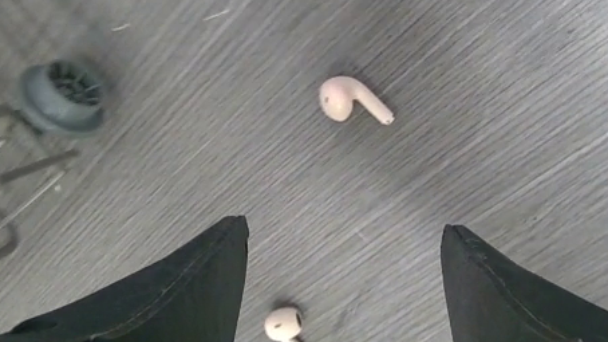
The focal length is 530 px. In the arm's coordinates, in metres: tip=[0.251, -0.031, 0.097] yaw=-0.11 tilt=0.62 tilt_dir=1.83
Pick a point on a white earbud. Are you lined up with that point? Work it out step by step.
White earbud: at (339, 90)
Where the gripper would land if lowered vertically: (392, 161)
Gap right in the picture: about -0.020 m
Gap up in the picture: about 0.031 m
Picture right, in the arm's axes = (cos(yaw), sin(yaw)) = (cos(-0.11), sin(-0.11)) = (0.994, -0.110)
Picture up, in the arm's axes = (-sin(yaw), cos(yaw)) = (0.110, 0.994)
Move = gap right * picture right + gap up * picture up = -0.020 * (0.994, -0.110) + 0.031 * (0.110, 0.994) = (-0.016, 0.033) m
New position = tip + move = (0.251, -0.031) + (-0.016, 0.033) = (0.235, 0.002) m
Distance to move = sqrt((-0.016)^2 + 0.033^2) = 0.037 m
Lined up (within 0.02 m)? 0.037 >= 0.02, so no
